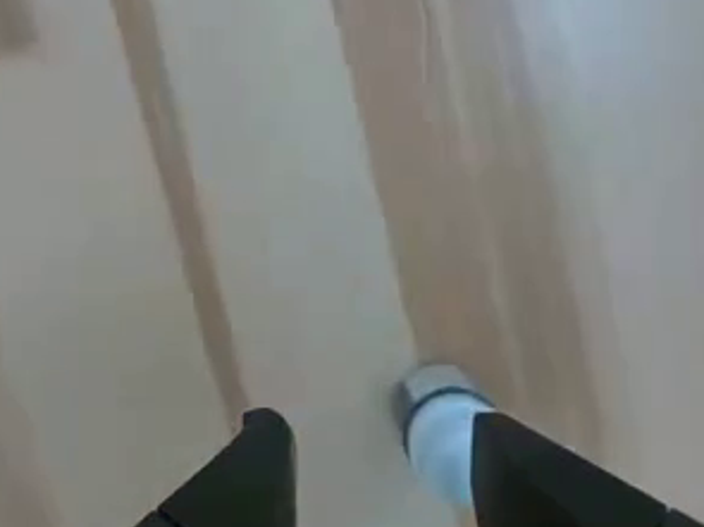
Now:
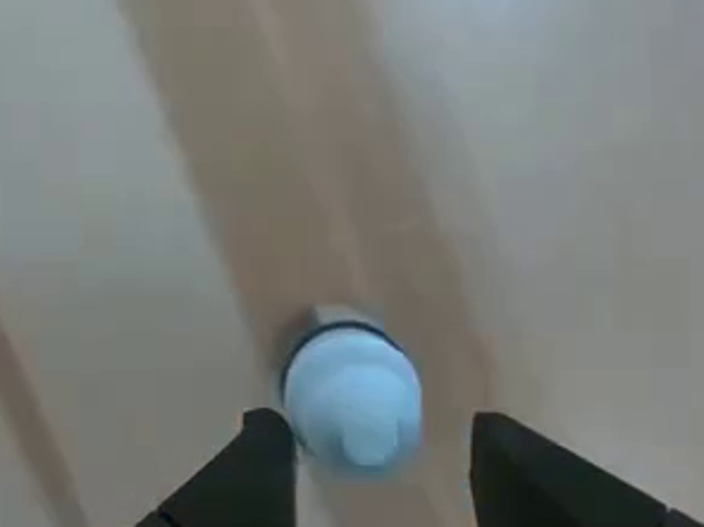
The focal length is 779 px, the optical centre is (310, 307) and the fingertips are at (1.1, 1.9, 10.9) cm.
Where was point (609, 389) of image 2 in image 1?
[687, 437]
